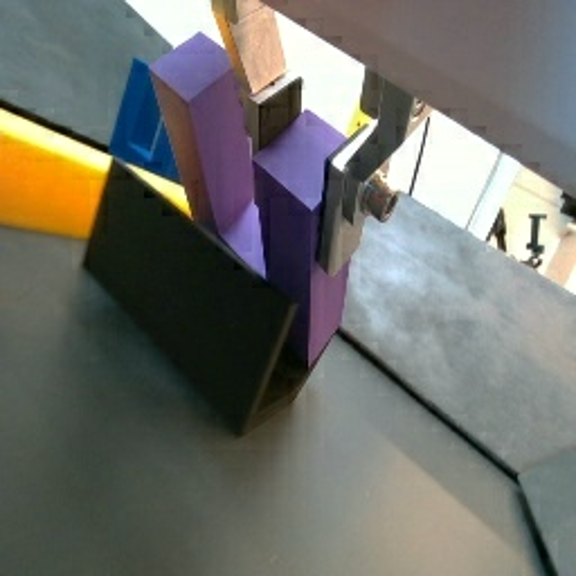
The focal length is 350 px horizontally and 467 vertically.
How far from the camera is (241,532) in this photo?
11.1 centimetres

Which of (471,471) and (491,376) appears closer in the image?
(471,471)

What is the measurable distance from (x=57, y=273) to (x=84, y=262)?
0.068 feet

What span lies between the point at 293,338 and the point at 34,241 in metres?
0.14

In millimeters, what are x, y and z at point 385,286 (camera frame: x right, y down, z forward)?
(116, -3, 392)

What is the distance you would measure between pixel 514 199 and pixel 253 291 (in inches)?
128.74

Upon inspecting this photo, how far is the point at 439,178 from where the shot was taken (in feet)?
1.86

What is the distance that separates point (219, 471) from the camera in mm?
127

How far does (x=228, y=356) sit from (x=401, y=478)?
116mm

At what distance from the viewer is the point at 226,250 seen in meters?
0.15

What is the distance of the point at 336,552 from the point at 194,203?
0.489 feet

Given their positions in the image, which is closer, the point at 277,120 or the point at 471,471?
the point at 277,120

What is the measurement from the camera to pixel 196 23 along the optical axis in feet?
2.98

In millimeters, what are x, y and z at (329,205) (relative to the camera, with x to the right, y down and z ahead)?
(16, -21, 118)

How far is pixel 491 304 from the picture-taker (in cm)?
37.8

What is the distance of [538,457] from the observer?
304 millimetres

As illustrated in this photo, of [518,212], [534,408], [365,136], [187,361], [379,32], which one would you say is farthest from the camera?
[518,212]

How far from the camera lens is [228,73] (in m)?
0.16

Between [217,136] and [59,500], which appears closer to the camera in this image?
[59,500]

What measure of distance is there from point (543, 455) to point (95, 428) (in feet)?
1.16

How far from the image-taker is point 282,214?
0.14 meters

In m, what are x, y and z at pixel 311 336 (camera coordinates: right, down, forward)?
(0.015, 0.017, 0.177)

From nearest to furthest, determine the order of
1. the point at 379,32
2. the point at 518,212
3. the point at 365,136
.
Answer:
the point at 379,32
the point at 365,136
the point at 518,212
